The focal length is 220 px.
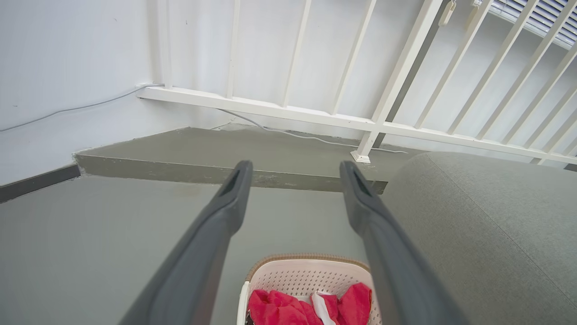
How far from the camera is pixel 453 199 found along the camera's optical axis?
47.8 centimetres

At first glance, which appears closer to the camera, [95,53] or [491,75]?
[95,53]

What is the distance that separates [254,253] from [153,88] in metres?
0.586

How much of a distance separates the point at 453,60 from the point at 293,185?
2.490ft

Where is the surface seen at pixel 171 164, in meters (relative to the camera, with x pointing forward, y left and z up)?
(0.698, 0.367, -0.029)

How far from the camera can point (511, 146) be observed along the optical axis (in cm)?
105.2

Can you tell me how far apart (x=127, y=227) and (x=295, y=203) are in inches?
19.30

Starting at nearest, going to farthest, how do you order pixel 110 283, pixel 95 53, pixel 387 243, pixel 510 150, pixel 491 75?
pixel 387 243 → pixel 110 283 → pixel 95 53 → pixel 491 75 → pixel 510 150

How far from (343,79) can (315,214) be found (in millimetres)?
476

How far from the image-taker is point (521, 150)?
1.062m

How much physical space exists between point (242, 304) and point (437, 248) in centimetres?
42.7

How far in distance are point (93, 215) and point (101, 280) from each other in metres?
0.196

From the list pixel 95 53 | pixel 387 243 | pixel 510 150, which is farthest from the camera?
pixel 510 150

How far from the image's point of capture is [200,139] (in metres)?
0.847

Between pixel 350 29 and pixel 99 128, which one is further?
pixel 350 29

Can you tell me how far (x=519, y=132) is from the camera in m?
1.049

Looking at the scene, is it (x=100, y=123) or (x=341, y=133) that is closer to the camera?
(x=100, y=123)

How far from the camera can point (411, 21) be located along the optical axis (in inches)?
34.20

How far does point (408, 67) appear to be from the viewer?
0.767m

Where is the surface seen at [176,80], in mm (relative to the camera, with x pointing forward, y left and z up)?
(754, 383, 259)

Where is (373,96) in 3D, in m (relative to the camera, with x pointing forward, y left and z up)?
(1.041, -0.404, 0.279)

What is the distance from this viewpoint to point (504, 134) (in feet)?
3.493

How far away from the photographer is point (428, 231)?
506 millimetres
